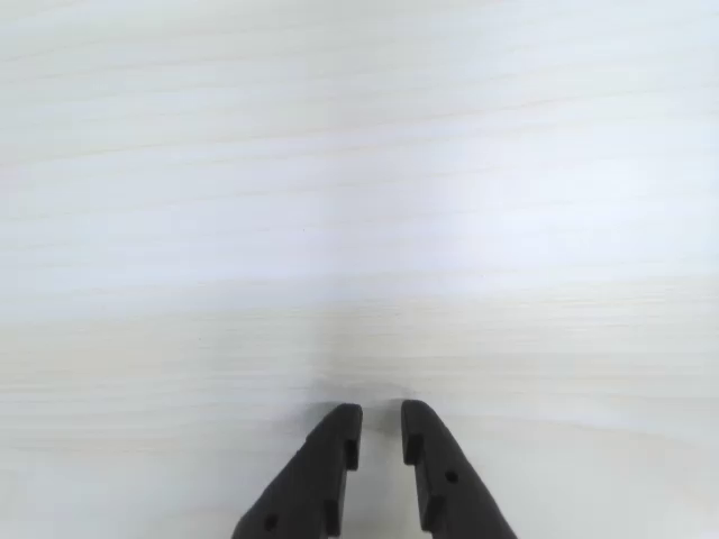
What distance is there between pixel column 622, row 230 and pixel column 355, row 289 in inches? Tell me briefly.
Roughly 3.4 inches.
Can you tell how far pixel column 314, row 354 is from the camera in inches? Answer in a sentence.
I'd say 5.2 inches.
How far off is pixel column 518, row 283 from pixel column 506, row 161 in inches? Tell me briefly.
Somewhere around 1.6 inches.
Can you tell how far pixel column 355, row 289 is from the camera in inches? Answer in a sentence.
It's 5.2 inches away.
